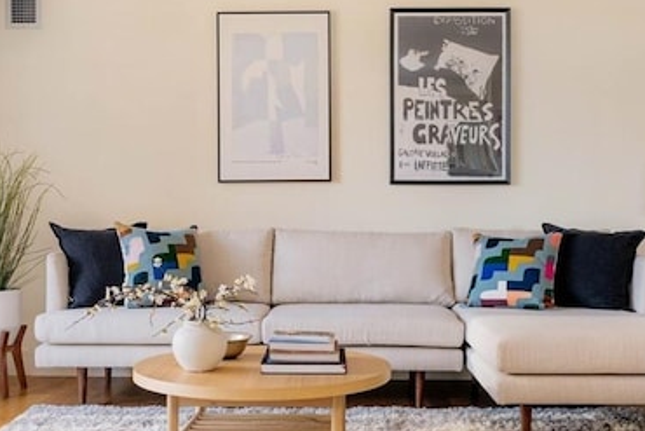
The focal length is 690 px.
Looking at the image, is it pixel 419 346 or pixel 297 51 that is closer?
pixel 419 346

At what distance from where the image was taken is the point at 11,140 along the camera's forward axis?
4198 mm

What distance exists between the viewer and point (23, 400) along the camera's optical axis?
349cm

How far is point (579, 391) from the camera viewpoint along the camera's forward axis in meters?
2.64

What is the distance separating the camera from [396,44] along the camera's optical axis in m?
4.12

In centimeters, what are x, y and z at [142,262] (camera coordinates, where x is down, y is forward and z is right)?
(24, 352, -92)

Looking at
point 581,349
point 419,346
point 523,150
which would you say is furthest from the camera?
point 523,150

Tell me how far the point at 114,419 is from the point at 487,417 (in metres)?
1.67

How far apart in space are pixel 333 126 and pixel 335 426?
89.0 inches

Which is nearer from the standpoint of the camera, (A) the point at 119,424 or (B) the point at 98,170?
(A) the point at 119,424

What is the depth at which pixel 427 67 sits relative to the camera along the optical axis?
410cm

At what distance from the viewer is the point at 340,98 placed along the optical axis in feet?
13.6

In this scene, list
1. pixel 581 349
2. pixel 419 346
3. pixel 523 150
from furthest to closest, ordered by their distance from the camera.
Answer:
pixel 523 150
pixel 419 346
pixel 581 349

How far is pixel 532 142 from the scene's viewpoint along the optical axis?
4.11 meters

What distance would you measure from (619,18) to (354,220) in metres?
1.96

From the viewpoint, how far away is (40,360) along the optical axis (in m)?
3.32

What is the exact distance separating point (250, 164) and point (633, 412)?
244 centimetres

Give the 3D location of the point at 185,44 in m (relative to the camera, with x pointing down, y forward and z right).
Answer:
(-1.02, 4.20, -0.82)

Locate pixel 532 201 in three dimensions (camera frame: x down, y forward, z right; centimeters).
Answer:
(-8, 411, 125)

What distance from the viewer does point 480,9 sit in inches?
162

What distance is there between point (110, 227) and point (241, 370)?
2.00 meters

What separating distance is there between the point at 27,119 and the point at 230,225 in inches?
54.3

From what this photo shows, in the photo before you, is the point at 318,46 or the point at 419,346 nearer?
the point at 419,346
